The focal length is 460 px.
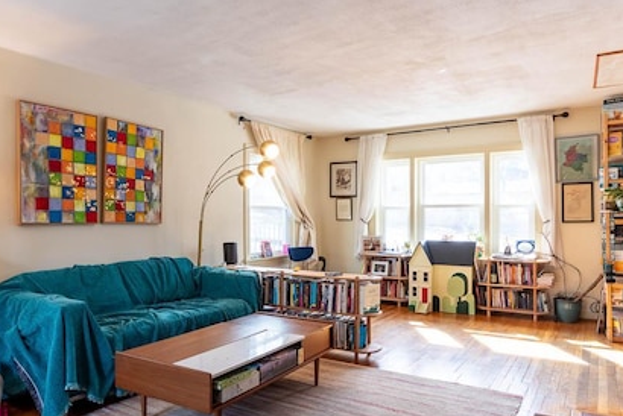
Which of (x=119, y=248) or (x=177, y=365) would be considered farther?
(x=119, y=248)

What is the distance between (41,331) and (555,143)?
5495 mm

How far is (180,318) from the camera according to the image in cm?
343

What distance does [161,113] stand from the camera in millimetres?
4544

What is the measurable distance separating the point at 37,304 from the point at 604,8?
3.84m

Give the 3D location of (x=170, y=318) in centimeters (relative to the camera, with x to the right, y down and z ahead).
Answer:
(-105, 82, 339)

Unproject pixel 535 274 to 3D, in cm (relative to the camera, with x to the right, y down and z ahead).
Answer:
(259, 76, 538)

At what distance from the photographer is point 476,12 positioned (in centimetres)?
278

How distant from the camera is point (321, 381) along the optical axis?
11.1 ft

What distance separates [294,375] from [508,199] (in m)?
3.83

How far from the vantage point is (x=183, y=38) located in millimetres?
3156

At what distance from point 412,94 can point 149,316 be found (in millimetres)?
3224

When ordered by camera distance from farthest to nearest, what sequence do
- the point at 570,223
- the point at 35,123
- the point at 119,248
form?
the point at 570,223
the point at 119,248
the point at 35,123

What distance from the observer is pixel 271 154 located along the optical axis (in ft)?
13.4

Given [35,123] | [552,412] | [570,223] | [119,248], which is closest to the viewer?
[552,412]

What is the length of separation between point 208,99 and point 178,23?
1.97 metres

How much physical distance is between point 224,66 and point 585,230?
4.48 metres

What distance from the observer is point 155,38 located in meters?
3.15

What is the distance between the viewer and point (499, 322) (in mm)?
5377

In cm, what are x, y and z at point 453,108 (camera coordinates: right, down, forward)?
(162, -114, 525)

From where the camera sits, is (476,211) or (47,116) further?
(476,211)

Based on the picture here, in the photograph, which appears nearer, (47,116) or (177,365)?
(177,365)

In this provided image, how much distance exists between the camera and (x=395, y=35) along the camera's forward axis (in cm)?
311
